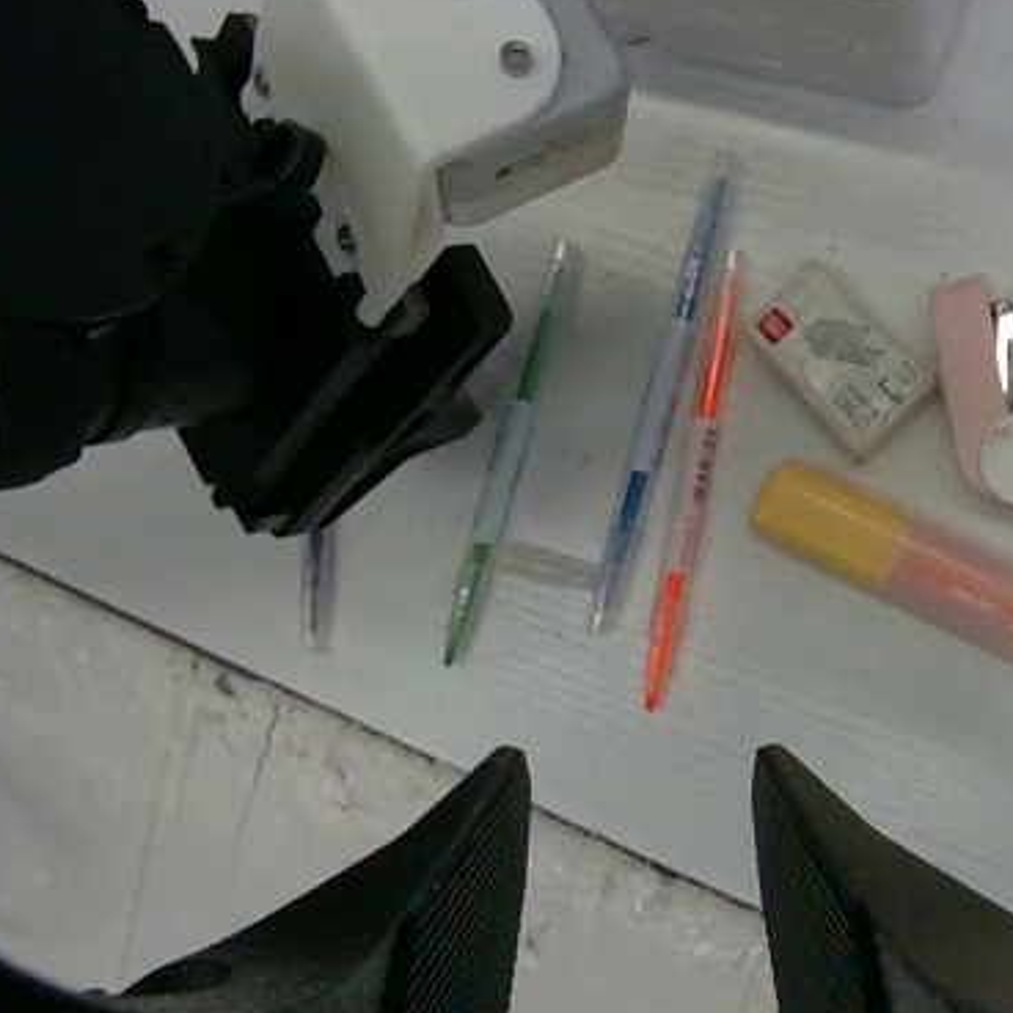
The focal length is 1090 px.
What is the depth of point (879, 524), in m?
0.306
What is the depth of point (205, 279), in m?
0.206
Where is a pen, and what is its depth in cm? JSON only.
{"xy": [717, 202], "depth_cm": 33.0}
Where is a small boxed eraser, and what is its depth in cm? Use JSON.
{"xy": [827, 342], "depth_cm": 30.9}
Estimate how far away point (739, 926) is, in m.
0.336
